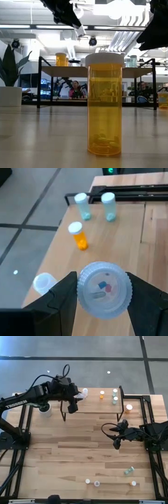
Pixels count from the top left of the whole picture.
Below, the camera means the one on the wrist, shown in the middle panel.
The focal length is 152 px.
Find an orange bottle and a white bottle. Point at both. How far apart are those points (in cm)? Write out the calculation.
Orange bottle: pixel (78, 235), depth ~ 28.6 cm
White bottle: pixel (45, 282), depth ~ 23.1 cm
Difference across the image ~ 9.2 cm
Depth difference = 28.6 - 23.1 = 5.5 cm
Total distance = sqrt(difference across the image**2 + depth difference**2) = sqrt(9.2**2 + 5.5**2) = 10.7 cm
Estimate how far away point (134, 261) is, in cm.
28.3
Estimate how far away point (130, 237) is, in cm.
31.5
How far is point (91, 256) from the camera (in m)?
0.312
